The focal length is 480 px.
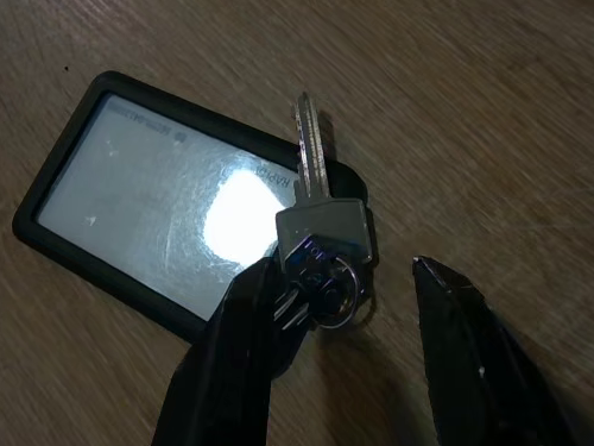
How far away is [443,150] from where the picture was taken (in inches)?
5.43

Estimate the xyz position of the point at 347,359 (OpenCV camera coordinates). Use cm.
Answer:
(1.4, 3.8, 13.3)

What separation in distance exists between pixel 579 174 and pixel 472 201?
0.029 m

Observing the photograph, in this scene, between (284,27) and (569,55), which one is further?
(284,27)

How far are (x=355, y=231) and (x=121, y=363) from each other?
0.083 meters

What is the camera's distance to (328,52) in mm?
154

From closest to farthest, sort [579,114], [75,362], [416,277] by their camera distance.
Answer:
1. [416,277]
2. [579,114]
3. [75,362]

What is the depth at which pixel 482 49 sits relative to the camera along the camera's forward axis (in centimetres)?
14.1

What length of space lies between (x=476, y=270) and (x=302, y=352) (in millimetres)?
53

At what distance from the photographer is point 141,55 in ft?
0.570

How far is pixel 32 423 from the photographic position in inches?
6.12

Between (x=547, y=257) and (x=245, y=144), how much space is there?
0.306 feet

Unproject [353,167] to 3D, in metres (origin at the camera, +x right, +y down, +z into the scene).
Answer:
(0.017, -0.017, 0.144)

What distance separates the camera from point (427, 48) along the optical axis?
0.146 meters

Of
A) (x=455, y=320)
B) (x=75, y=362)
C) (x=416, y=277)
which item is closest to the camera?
(x=455, y=320)

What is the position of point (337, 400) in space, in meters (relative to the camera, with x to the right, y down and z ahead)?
(0.011, 0.048, 0.131)

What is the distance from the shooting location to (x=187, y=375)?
7.5 centimetres

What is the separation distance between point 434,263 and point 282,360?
55 mm

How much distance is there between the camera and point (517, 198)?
0.130m

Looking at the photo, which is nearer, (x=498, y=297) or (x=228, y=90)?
(x=498, y=297)

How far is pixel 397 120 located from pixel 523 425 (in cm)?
9.7

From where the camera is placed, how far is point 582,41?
0.134m

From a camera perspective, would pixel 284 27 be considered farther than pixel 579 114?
Yes
